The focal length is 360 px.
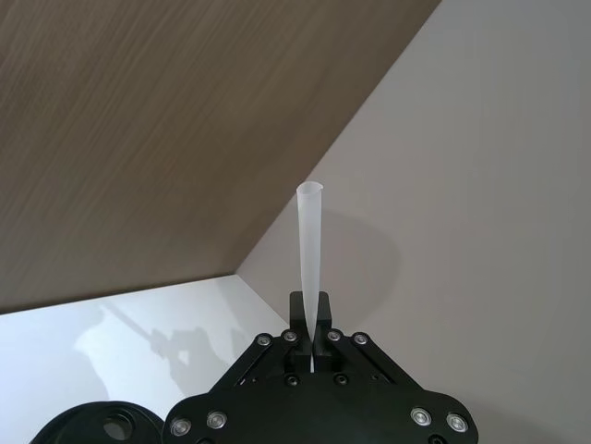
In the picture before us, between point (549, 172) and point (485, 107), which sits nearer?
point (549, 172)

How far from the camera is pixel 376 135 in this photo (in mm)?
675

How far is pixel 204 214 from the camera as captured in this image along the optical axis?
20.33 inches

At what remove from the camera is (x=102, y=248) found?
39.7 centimetres

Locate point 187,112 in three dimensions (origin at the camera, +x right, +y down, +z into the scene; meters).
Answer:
(-0.105, -0.110, 0.357)

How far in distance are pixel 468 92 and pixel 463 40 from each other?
3.62 inches

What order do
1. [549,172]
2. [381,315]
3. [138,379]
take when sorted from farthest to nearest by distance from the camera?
[381,315]
[549,172]
[138,379]

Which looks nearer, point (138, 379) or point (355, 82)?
point (138, 379)

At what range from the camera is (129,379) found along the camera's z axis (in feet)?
1.179

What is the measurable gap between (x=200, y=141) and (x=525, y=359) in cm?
59.7

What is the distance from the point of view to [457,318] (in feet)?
2.040

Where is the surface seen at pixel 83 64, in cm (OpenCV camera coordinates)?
(-14.5, -10.9, 24.7)

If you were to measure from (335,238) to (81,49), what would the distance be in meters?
0.535

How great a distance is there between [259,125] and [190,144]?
0.368 feet

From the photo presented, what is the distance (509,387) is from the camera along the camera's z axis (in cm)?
59.0

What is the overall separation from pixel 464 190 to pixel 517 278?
16.7cm

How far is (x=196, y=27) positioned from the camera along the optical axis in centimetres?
29.8

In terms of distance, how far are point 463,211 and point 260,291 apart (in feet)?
1.380

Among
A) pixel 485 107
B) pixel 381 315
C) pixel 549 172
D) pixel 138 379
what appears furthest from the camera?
pixel 381 315

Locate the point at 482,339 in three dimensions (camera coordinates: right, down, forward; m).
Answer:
(0.316, 0.193, 0.606)

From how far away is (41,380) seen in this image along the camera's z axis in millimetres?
299

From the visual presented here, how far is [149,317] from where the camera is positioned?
1.538 feet
